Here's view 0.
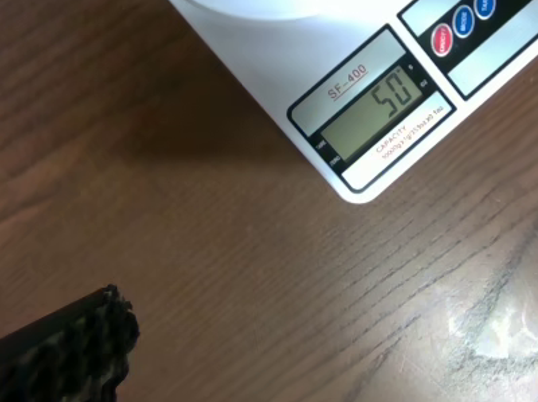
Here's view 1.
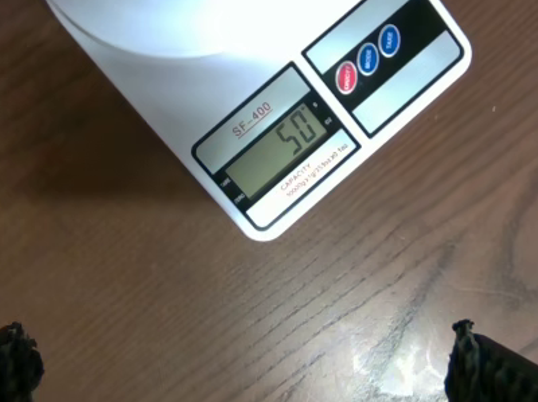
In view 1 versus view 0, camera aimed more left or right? right
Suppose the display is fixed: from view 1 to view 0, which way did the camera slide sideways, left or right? left
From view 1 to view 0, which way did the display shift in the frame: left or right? right
